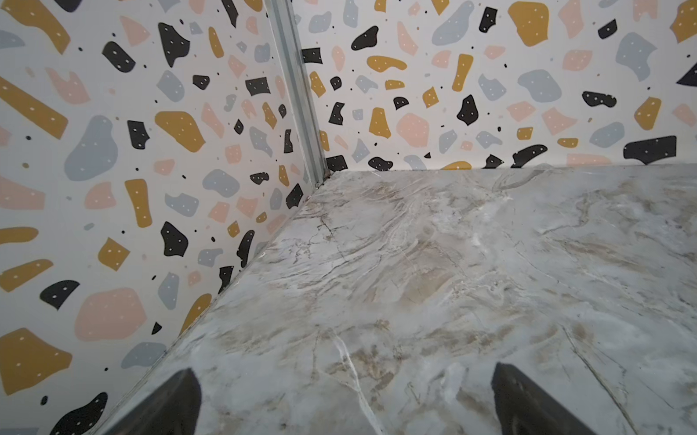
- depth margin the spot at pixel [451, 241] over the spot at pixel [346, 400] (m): 0.126
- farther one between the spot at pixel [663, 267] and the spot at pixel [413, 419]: spot at pixel [663, 267]
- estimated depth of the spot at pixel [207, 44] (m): 0.397
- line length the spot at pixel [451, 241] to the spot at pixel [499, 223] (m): 0.065
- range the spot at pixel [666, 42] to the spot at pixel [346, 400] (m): 0.537
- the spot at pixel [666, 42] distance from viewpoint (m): 0.370
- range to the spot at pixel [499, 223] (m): 0.353
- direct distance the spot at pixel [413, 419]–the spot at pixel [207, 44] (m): 0.458
